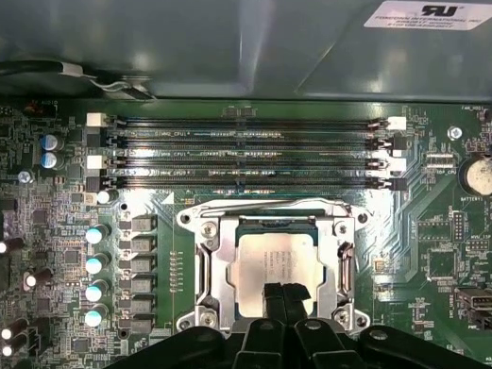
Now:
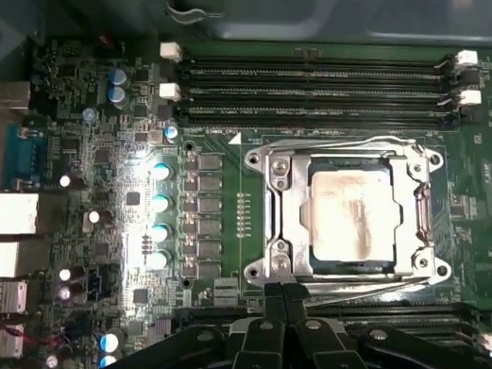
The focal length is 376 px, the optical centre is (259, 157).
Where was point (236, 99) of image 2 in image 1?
[168, 161]
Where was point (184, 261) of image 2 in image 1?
[121, 314]
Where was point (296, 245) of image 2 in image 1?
[223, 302]
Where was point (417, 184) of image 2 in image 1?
[342, 244]
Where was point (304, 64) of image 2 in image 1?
[236, 126]
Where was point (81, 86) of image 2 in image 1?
[16, 147]
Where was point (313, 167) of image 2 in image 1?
[240, 229]
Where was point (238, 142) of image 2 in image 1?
[171, 201]
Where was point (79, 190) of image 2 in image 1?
[20, 249]
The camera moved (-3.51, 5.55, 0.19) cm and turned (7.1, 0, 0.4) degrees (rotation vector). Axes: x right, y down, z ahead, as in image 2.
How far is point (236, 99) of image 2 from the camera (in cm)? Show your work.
Match in image 1: (168, 161)
Lens distortion: small
With the camera's turn undone = (168, 161) rotated by (-7.1, 0, -0.4) degrees = (167, 209)
Parallax in y = 209 − 99 = 110 px
Pixels from centre = 209 − 157 = 52 px
Depth = (focal length × move down − pixels from centre × move ahead) / parallax = (376 × 5.55 − 52 × 0.19) / 110 = (2086.8 − 9.88) / 110 = 2076.92 / 110 = 18.9 cm
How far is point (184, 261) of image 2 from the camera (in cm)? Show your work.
Match in image 1: (121, 314)
Lens distortion: small
With the camera's turn undone = (121, 314) rotated by (-7.1, 0, -0.4) degrees = (114, 373)
Parallax in y = 373 − 261 = 112 px
Pixels from centre = 373 − 157 = 216 px
Depth = (focal length × move down − pixels from centre × move ahead) / parallax = (376 × 5.55 − 216 × 0.19) / 112 = (2086.8 − 41.04) / 112 = 2045.76 / 112 = 18.3 cm
